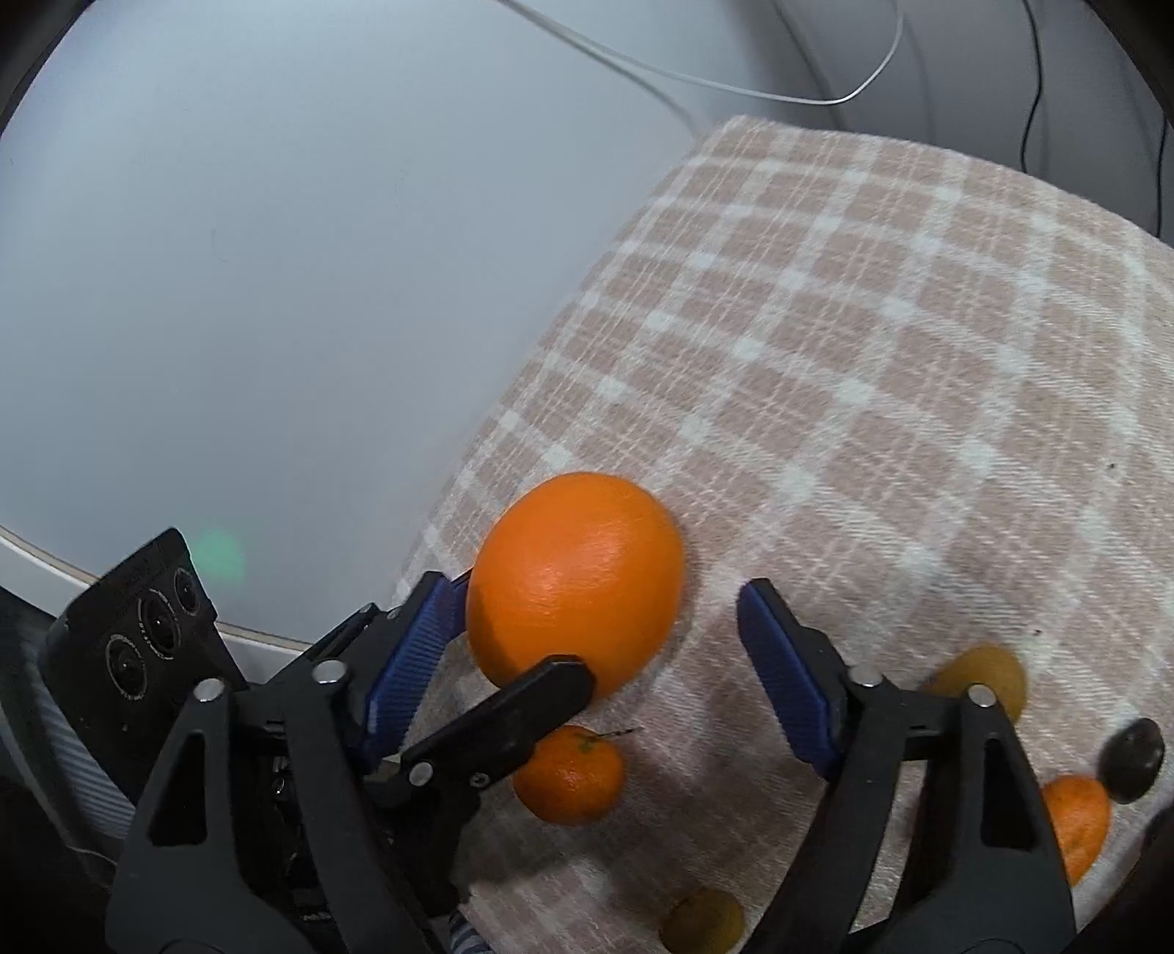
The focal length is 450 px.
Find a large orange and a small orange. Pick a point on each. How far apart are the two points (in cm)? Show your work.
Large orange: at (580, 571), depth ≈ 10.4 cm
Small orange: at (572, 776), depth ≈ 10.8 cm
Gap in the image plane ≈ 6.6 cm
Depth gap = 10.8 − 10.4 = 0.4 cm
Total distance = √(gap in the image plane² + depth gap²) = √(6.6² + 0.4²) = 6.6 cm
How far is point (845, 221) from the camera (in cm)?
15.3
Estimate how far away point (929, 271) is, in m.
0.124
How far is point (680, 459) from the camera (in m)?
0.163
